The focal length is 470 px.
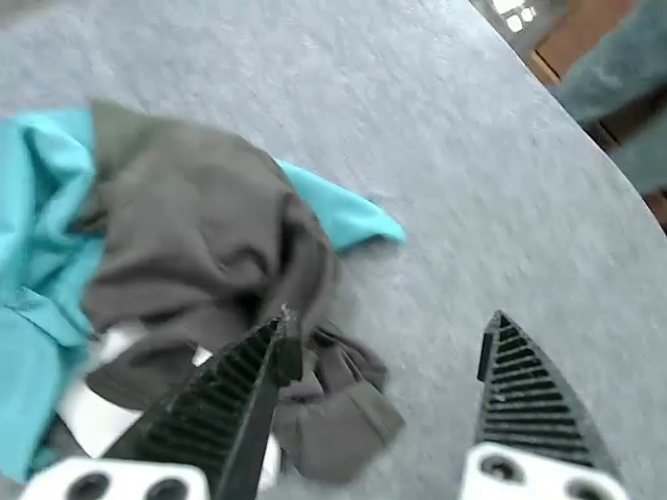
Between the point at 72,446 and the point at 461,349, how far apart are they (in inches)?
9.59

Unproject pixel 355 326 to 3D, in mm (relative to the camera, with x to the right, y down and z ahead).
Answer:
(22, 54, 313)

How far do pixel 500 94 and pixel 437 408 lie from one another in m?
0.254

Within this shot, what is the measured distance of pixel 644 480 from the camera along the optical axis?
324 millimetres

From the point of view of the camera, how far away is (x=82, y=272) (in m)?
0.254

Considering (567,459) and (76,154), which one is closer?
(567,459)

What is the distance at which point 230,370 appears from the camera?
103 mm

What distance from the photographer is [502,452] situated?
7.6 cm

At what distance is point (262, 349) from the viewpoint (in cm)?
11.4

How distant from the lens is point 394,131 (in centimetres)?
36.1

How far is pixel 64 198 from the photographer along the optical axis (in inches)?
9.80

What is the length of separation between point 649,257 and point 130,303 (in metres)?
0.380

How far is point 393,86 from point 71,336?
282mm

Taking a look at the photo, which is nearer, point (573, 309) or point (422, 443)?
point (422, 443)

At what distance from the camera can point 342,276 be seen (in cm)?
32.1

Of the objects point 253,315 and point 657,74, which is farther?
point 657,74

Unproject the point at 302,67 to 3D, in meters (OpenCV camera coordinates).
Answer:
(-0.015, -0.135, 0.361)

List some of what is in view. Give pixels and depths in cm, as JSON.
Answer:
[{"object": "teal shirt", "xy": [31, 208], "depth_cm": 24.7}, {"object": "grey shirt", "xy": [187, 239], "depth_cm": 23.6}]
